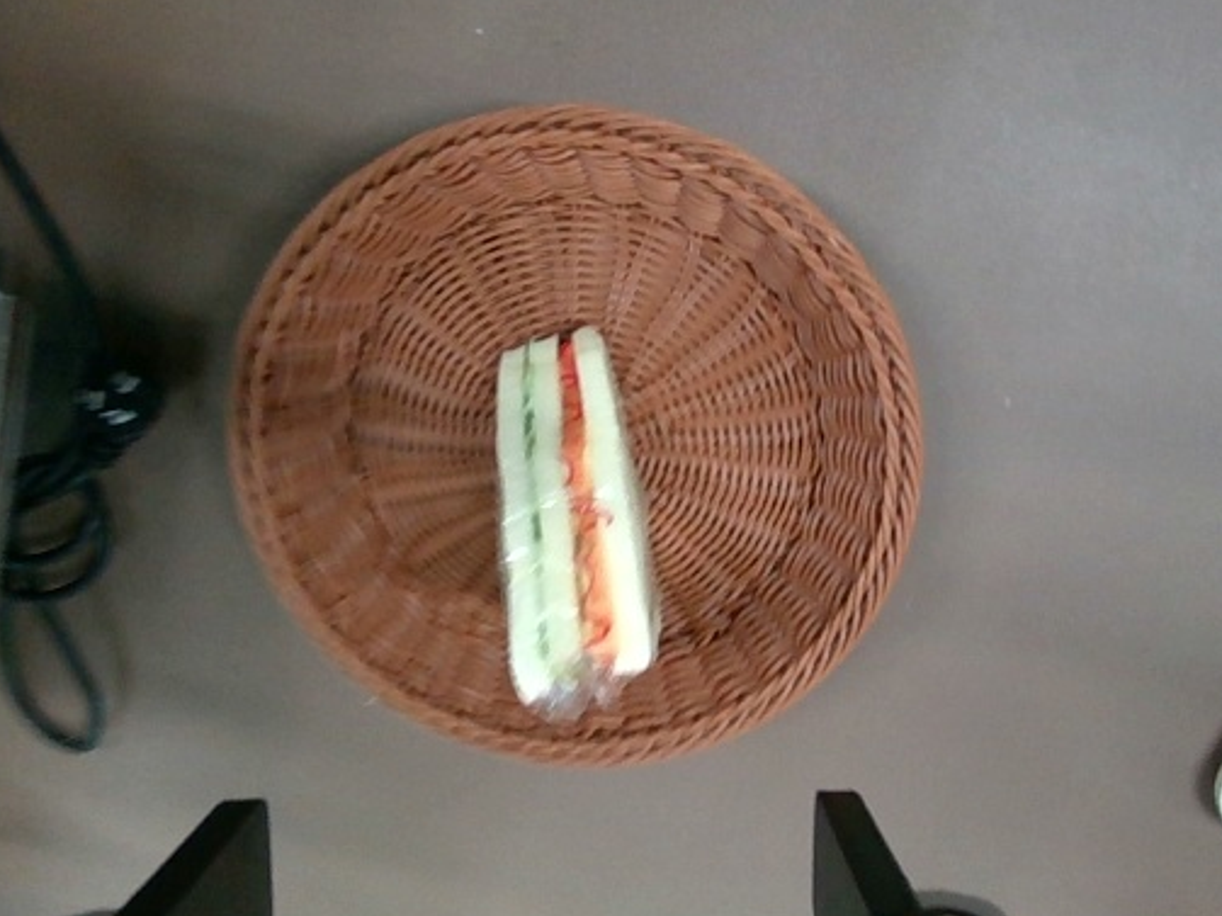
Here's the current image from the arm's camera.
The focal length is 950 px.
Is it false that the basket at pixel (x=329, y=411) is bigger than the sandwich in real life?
no
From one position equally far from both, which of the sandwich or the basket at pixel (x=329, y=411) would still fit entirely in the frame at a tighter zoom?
the sandwich
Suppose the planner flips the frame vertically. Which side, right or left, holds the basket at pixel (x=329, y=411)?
left
